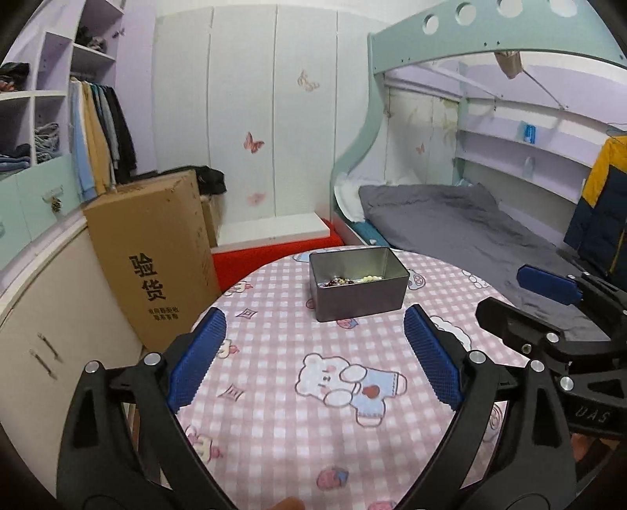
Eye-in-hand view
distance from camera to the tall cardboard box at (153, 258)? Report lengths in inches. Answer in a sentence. The depth is 29.6 inches.
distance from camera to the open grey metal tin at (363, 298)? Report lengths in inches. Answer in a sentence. The depth is 13.3 inches.
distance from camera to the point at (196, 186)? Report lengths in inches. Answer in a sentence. The depth is 37.9 inches.
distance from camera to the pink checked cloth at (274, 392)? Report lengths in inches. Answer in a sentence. The depth is 9.5 inches.
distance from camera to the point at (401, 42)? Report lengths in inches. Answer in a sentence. The depth is 35.5 inches.
